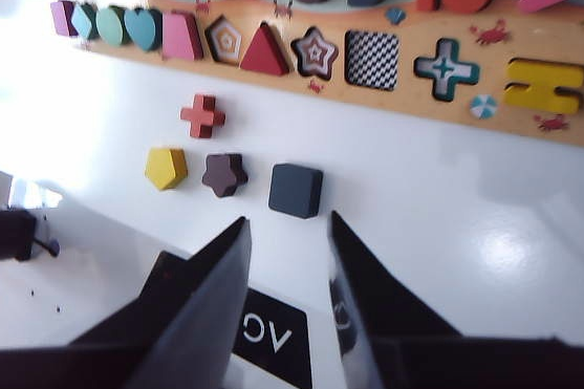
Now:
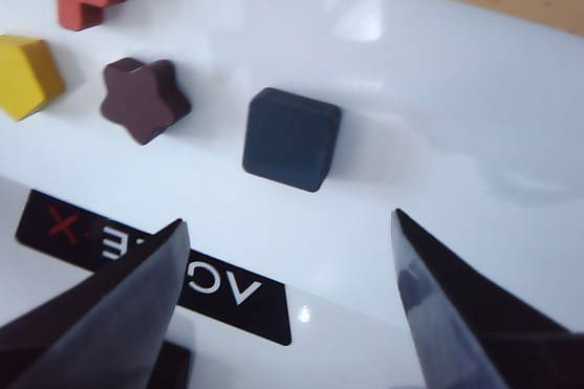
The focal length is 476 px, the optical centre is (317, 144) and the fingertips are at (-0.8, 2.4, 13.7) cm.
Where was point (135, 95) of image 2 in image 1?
[219, 169]
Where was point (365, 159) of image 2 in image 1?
[334, 199]
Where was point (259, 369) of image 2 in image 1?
out of view
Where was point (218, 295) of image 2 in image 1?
[262, 344]
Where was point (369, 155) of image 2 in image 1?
[337, 198]
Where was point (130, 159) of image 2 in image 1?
[213, 211]
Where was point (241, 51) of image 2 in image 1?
[273, 145]
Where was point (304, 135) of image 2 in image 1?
[299, 182]
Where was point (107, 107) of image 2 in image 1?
[205, 178]
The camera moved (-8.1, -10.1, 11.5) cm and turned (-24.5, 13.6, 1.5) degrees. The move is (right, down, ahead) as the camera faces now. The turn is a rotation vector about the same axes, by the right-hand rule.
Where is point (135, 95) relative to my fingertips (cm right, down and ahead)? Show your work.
In image 1: (219, 169)
Lens distortion: small
Corrected for the turn = (219, 169) rotated by (24.5, -13.6, -1.5) degrees = (76, -47)
Shift in y = -47 − 95 = -142 px
Pixels from centre = -47 − 144 = -191 px
Depth = (focal length × move down − pixels from centre × move ahead) / shift = (476 × (-10.1) − (-191) × 11.5) / (-142) = (-4807.6 − (-2196.5)) / (-142) = -2611.1 / (-142) = 18.4 cm
Right of the camera = (x − centre x) × depth / focal length = (135 − 317) × 18.4 / 476 = -7.0 cm
Down from the camera = (y − centre y) × depth / focal length = (95 − 144) × 18.4 / 476 = -1.9 cm
From the fingertips = (right, down, depth) − fingertips = (-7.0, -1.9, 18.4) − (-0.8, 2.4, 13.7) = (-6.2, -4.3, 4.7) cm
Between the fingers? no
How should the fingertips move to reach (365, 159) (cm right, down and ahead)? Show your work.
In image 1: (334, 199)
Lens distortion: small
Corrected for the turn = (334, 199) rotated by (24.5, -13.6, -1.5) degrees = (215, -11)
Shift in y = -11 − 159 = -170 px
Pixels from centre = -11 − 144 = -155 px
Depth = (focal length × move down − pixels from centre × move ahead) / shift = (476 × (-10.1) − (-155) × 11.5) / (-170) = (-4807.6 − (-1782.5)) / (-170) = -3025.1 / (-170) = 17.8 cm
Right of the camera = (x − centre x) × depth / focal length = (365 − 317) × 17.8 / 476 = 1.8 cm
Down from the camera = (y − centre y) × depth / focal length = (159 − 144) × 17.8 / 476 = 0.6 cm
From the fingertips = (right, down, depth) − fingertips = (1.8, 0.6, 17.8) − (-0.8, 2.4, 13.7) = (2.6, -1.8, 4.1) cm
Between the fingers? no
